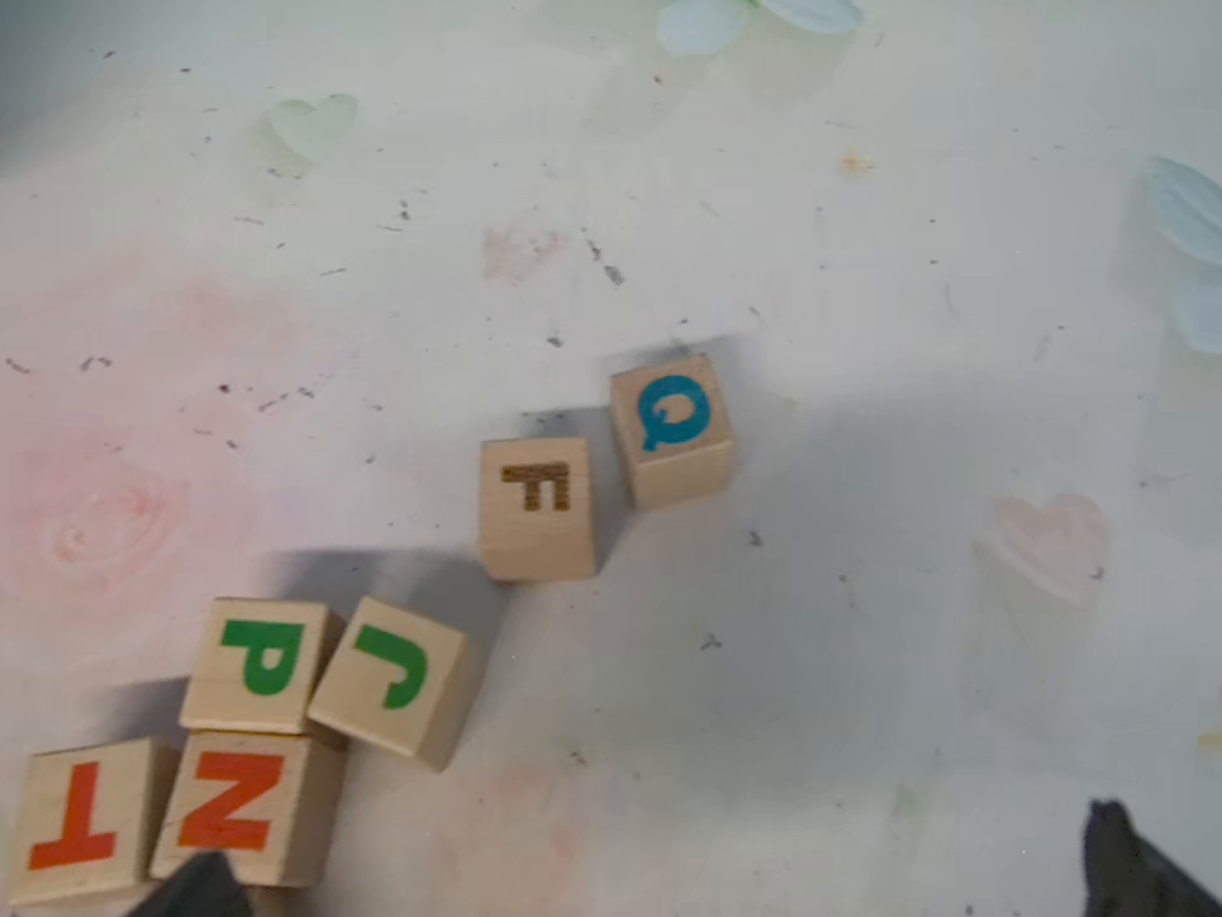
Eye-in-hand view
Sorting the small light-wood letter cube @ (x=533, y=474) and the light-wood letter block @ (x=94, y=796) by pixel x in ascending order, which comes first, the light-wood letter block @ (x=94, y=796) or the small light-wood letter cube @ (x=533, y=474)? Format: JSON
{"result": "the light-wood letter block"}
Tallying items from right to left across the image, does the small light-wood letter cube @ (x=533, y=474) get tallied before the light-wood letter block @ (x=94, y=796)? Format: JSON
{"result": "yes"}
